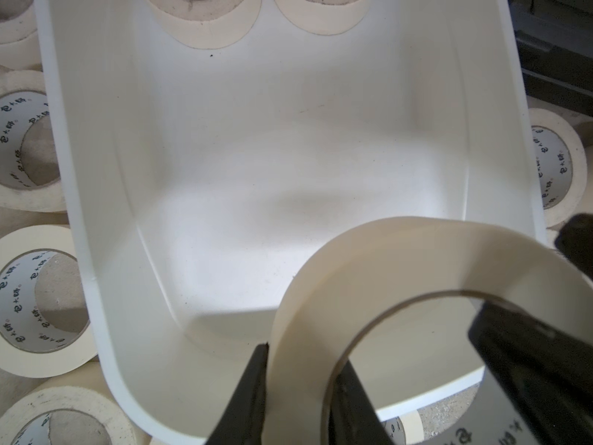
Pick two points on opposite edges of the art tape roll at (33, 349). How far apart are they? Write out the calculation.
Physical size ≈ 11.2 cm
Edges: (9, 234), (40, 377)
Apparent size = √((40 - 9)² + (377 - 234)²) = 146 px
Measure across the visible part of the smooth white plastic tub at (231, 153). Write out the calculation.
Physical size ≈ 32.5 cm
Edges: (72, 228), (532, 157)
Apparent size = √((532 - 72)² + (228 - 157)²) = 465 px
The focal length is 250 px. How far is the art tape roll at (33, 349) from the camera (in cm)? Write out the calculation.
Distance from the camera = focal length × physical size / apparent size = 250 × 11.2 / 146 = 19.2 cm
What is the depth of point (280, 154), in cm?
26.0
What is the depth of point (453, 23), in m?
0.23
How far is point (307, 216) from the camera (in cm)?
26.0
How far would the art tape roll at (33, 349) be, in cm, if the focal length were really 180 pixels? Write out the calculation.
Distance from the camera = focal length × physical size / apparent size = 180 × 11.2 / 146 = 13.8 cm
